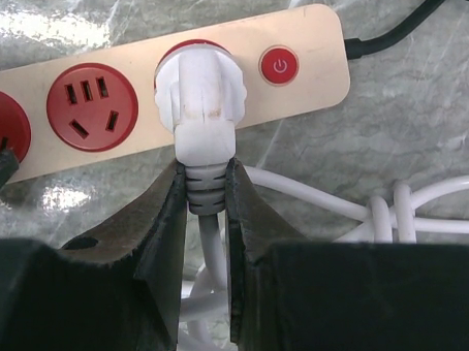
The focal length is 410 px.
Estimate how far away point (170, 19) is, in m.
0.195
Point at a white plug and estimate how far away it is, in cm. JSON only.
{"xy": [199, 87], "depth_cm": 12.9}
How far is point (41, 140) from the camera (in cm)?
16.7
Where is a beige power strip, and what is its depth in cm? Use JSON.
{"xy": [308, 32], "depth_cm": 17.5}
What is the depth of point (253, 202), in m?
0.102
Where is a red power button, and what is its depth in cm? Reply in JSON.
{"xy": [278, 61], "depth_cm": 17.4}
